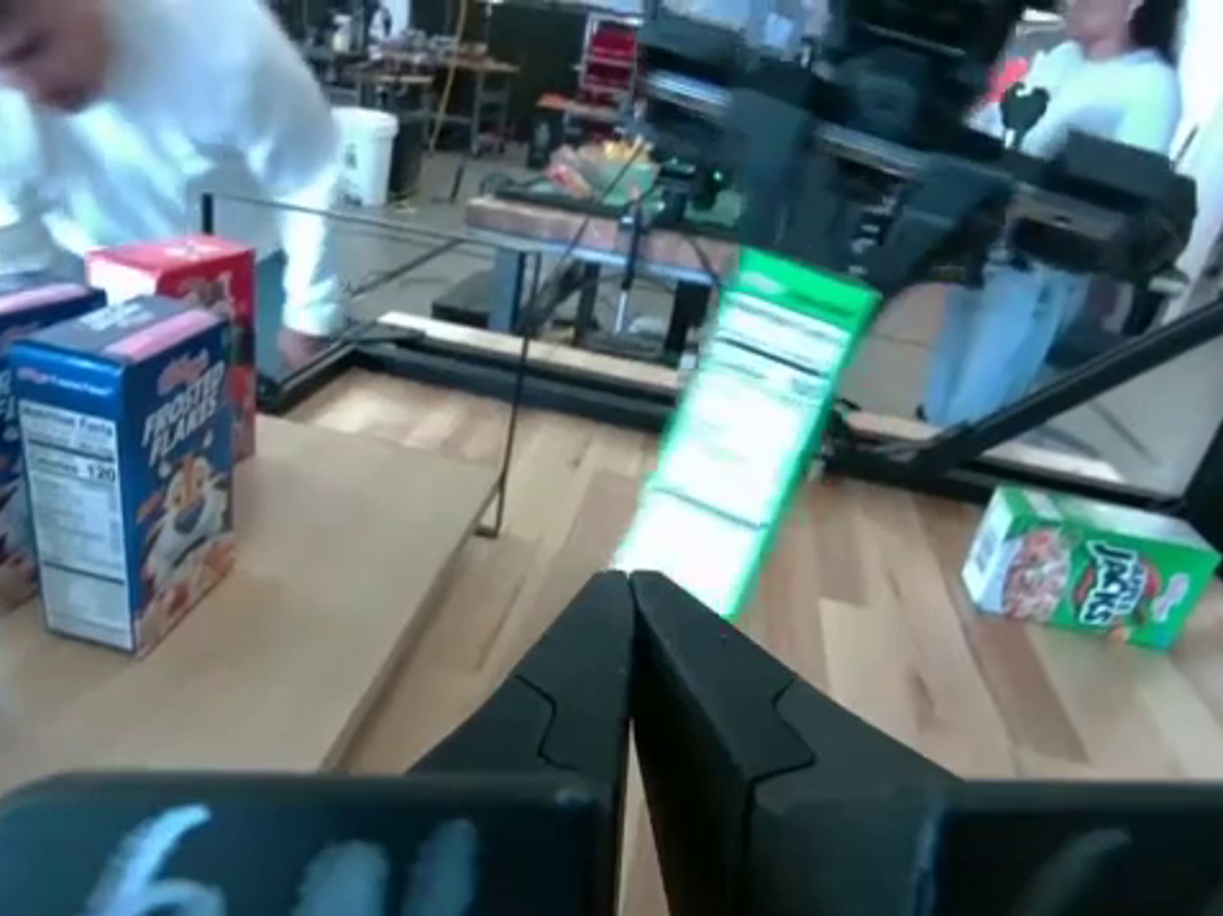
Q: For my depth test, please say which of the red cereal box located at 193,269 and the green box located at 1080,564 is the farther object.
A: The green box
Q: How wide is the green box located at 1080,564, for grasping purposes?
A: 8.1 cm
